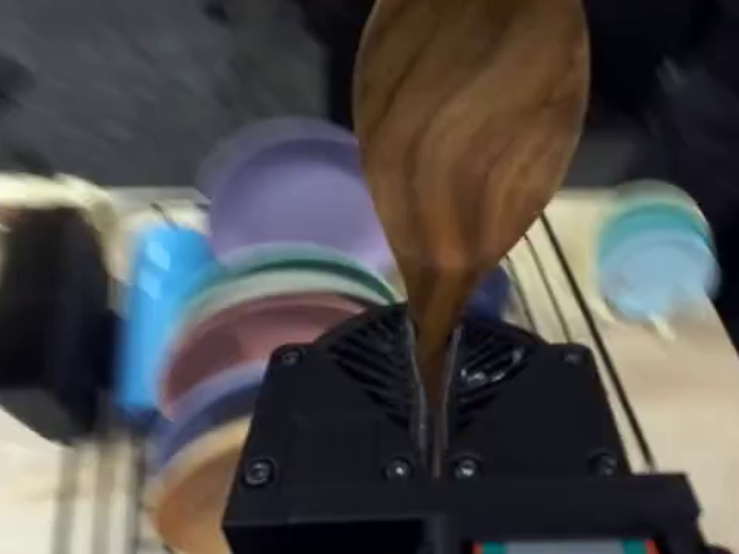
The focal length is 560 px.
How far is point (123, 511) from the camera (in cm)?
42.8
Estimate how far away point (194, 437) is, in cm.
35.4
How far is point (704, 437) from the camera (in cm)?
55.1
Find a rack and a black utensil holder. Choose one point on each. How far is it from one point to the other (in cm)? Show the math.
Rack: at (596, 333), depth: about 57.9 cm
Black utensil holder: at (42, 314), depth: about 37.3 cm
Difference in the image plane: about 43.1 cm
Depth difference = 57.9 - 37.3 = 20.6 cm
Straight-line distance = sqrt(difference in the image plane^2 + depth difference^2) = sqrt(43.1^2 + 20.6^2) = 47.8 cm
